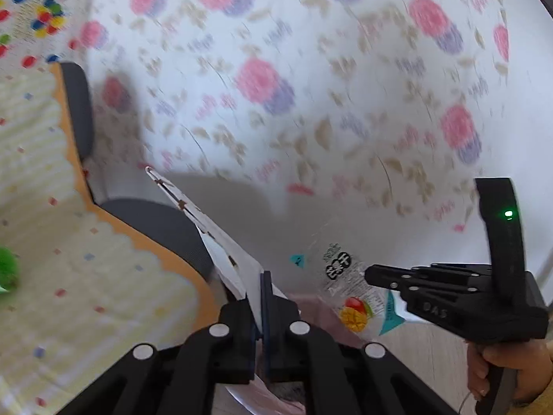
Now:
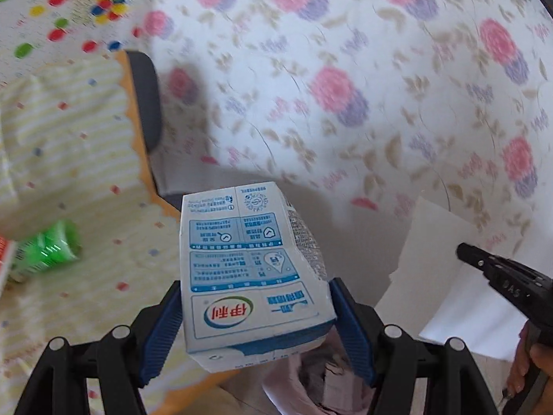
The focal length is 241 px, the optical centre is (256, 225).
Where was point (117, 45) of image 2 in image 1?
[54, 58]
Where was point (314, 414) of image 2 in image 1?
[278, 407]
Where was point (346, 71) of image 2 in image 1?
[270, 61]
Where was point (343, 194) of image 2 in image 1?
[278, 183]
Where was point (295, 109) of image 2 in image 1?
[222, 105]
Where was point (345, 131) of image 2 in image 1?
[272, 120]
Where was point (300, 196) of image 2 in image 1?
[235, 191]
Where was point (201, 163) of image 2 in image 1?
[137, 170]
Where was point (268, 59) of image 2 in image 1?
[195, 58]
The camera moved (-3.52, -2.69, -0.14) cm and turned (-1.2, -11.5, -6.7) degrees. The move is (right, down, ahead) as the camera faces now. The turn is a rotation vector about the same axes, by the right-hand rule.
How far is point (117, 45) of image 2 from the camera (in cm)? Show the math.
Same point in image 1: (54, 58)
Lens distortion: too large to triangulate
Depth ≈ 50.5 cm
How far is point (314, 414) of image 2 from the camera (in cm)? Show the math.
Same point in image 1: (278, 407)
Lens distortion: too large to triangulate
Depth ≈ 30.0 cm
